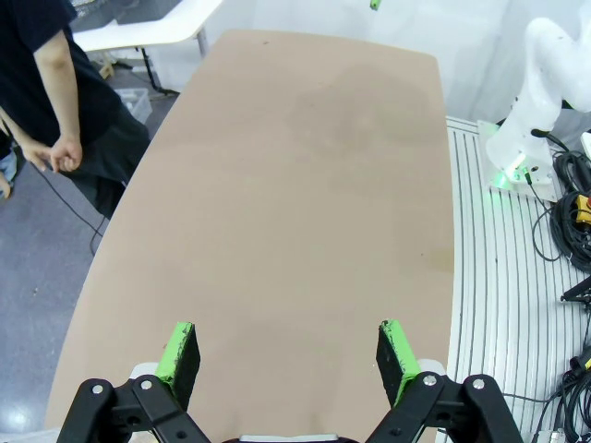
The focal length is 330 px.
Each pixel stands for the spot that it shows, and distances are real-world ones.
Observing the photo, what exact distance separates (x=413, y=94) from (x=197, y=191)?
0.506 metres

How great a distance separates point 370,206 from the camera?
1.741ft

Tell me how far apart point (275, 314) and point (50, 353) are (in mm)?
1419

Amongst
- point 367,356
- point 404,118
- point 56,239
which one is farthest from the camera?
point 56,239

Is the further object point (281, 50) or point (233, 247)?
point (281, 50)

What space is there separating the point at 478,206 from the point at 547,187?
21.4 cm

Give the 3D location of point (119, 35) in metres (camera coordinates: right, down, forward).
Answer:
(-0.521, -0.596, 0.820)

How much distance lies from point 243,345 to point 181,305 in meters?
0.106

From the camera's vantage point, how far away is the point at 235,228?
508mm

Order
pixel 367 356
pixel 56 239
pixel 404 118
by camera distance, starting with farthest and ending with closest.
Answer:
1. pixel 56 239
2. pixel 404 118
3. pixel 367 356

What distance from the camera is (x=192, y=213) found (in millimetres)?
518

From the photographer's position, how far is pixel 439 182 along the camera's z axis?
0.554 m

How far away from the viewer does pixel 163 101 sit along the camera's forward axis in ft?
5.985

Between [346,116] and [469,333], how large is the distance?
473 mm

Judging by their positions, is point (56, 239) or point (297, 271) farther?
point (56, 239)

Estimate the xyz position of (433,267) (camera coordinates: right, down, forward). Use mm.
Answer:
(224, 59, 482)

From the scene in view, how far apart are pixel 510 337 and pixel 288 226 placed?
18.46 inches

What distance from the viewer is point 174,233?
50.1 cm

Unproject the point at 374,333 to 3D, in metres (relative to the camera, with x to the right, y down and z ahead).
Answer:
(0.118, 0.144, 0.433)

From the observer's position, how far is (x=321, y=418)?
380mm

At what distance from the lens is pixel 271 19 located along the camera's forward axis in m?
1.169

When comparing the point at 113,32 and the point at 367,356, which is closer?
the point at 367,356

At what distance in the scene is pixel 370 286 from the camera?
0.467 m
